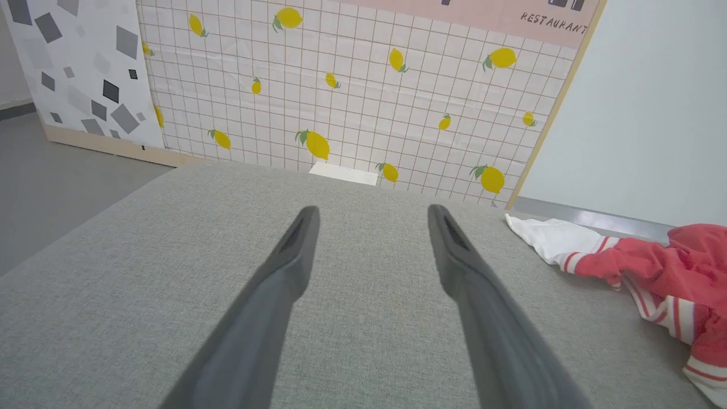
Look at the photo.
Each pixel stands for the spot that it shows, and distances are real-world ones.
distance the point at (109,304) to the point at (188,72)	0.89 metres
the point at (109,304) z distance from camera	0.22 metres
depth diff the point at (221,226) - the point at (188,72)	-0.58 metres
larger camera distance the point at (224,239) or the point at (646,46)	the point at (646,46)
